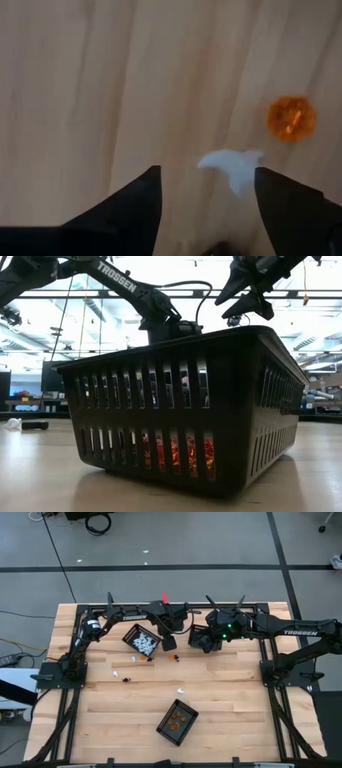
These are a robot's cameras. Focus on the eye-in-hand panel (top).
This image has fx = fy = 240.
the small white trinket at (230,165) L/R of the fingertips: Right
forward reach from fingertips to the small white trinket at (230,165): 0.8 inches
